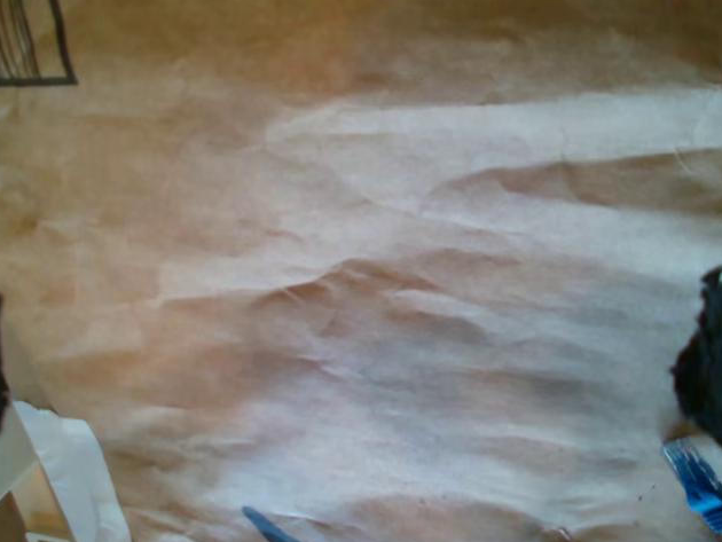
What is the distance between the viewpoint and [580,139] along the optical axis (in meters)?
0.210

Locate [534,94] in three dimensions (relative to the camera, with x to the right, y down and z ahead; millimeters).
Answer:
(50, -51, 202)

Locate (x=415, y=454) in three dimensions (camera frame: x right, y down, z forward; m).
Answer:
(0.025, 0.083, 0.315)

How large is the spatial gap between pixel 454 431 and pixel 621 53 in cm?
17.2

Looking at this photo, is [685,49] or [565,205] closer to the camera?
[685,49]

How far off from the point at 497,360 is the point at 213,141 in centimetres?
13.6

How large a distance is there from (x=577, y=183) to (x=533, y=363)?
0.082 m

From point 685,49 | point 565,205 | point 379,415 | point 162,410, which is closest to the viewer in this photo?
point 685,49

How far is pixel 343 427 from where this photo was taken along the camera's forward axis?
31.7 cm

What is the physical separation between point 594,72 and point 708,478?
0.578 ft

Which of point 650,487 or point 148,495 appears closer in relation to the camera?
point 650,487

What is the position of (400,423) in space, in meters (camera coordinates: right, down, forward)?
(0.017, 0.067, 0.307)

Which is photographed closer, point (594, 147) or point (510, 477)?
point (594, 147)

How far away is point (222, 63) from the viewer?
8.58 inches

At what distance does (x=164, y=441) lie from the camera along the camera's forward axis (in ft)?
1.184

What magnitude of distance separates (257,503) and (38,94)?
0.228 meters

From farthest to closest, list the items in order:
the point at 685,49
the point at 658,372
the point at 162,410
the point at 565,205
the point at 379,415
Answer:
the point at 162,410 → the point at 379,415 → the point at 658,372 → the point at 565,205 → the point at 685,49

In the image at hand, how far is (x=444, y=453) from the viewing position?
1.018 feet

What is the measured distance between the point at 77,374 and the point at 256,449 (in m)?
0.096

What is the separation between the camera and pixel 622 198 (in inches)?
8.69

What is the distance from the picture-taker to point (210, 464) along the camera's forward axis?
1.179ft

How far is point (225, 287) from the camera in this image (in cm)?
28.8

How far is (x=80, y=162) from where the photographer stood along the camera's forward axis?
25.7 cm
